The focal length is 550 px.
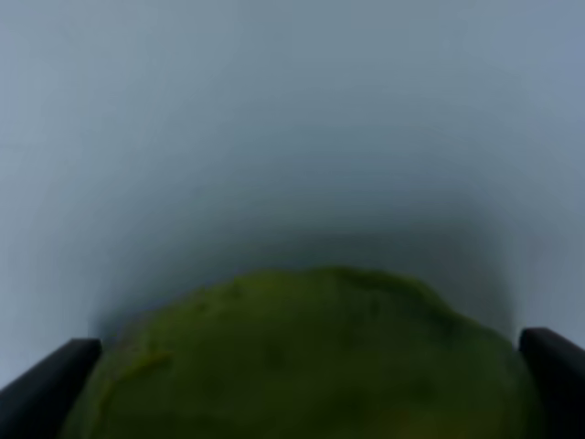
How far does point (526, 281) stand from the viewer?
0.136m

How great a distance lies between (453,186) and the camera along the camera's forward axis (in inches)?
5.06

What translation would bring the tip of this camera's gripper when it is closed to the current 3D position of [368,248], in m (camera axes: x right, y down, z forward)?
(0.014, -0.025, 0.011)

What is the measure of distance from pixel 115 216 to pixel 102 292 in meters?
0.019

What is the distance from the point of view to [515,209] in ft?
0.429

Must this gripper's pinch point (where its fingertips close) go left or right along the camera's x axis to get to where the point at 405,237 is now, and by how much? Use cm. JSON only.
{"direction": "right", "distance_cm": 2.3}

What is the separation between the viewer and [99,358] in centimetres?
11.7

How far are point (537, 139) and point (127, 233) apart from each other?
96 mm

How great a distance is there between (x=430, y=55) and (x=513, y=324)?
6.9 centimetres

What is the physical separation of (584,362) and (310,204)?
0.205 feet

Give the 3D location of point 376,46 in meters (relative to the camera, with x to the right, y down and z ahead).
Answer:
(0.018, -0.038, 0.119)

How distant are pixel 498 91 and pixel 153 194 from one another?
0.080 meters

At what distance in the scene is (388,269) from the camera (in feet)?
0.434

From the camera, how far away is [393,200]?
0.128 metres

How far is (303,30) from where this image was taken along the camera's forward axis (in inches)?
4.63

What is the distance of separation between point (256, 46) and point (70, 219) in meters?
0.056

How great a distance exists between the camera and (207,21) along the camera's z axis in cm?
11.6

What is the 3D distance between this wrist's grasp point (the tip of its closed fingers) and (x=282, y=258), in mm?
25

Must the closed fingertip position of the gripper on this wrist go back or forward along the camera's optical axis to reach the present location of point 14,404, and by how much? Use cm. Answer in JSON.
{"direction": "back", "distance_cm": 3.0}

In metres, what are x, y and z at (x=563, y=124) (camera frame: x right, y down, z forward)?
(0.062, -0.022, 0.127)

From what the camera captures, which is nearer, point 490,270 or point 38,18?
point 38,18

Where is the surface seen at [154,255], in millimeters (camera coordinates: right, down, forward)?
(-31, 7, 127)

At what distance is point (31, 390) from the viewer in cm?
9.4
